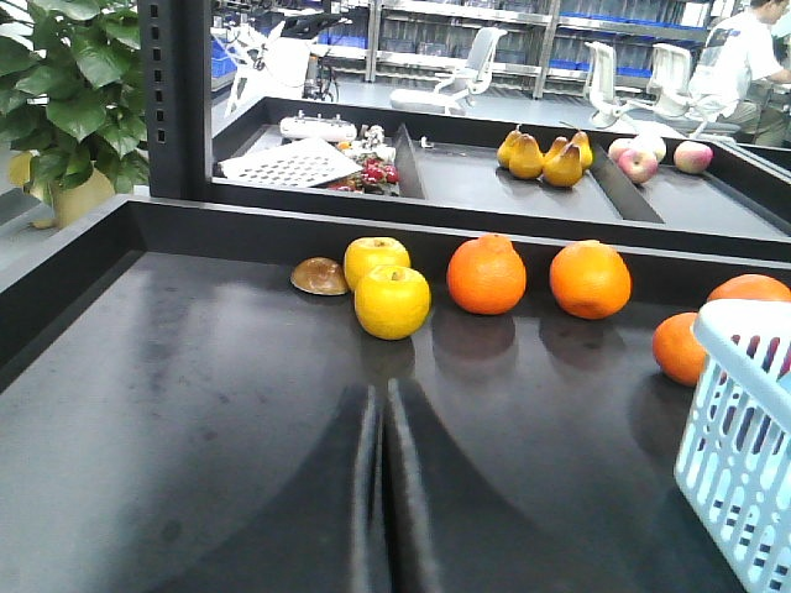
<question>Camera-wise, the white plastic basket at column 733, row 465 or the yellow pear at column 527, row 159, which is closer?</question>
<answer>The white plastic basket.</answer>
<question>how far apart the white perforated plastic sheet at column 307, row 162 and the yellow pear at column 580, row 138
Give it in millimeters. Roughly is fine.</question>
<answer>657 mm.</answer>
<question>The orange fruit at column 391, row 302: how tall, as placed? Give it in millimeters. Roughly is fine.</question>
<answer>63 mm.</answer>
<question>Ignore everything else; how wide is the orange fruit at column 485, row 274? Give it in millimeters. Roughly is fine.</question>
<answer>94 mm.</answer>
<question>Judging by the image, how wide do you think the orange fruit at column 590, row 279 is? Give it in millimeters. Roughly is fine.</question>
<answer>89 mm.</answer>
